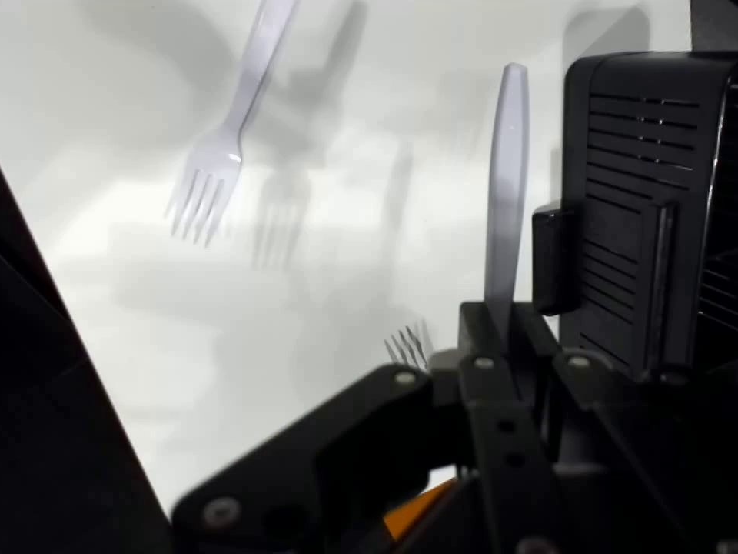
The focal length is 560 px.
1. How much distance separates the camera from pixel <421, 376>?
~12.2 cm
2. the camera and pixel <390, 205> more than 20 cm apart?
yes
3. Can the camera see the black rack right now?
yes
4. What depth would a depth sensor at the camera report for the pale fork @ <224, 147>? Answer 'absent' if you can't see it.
~29.2 cm
